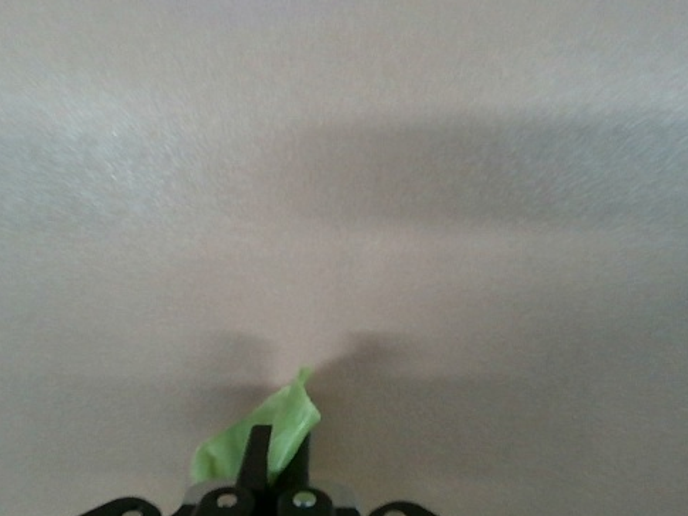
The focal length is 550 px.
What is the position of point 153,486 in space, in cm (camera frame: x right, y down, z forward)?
(-6.2, 7.5, 17.4)

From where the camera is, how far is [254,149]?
0.159 metres

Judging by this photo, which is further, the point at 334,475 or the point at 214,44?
the point at 334,475

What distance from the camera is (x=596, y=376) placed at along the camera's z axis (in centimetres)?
17.0

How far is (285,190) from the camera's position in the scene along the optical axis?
16.1cm

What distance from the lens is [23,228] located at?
16.2 centimetres

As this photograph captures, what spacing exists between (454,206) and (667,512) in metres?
0.120

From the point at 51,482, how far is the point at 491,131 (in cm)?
17.7

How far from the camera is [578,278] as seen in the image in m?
0.166

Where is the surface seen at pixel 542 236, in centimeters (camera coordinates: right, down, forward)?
(5.8, -0.6, 16.4)

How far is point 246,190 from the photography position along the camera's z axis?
6.34 inches

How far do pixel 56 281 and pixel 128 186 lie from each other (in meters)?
0.038

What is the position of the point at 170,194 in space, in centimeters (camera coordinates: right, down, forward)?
(-5.2, -1.9, 16.1)

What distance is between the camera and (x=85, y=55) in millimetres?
154

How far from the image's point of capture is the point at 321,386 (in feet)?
0.559

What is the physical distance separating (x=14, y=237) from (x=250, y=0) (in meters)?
0.100

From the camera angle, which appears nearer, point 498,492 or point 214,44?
point 214,44

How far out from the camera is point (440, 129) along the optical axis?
0.159 meters

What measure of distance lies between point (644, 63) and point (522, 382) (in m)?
0.098
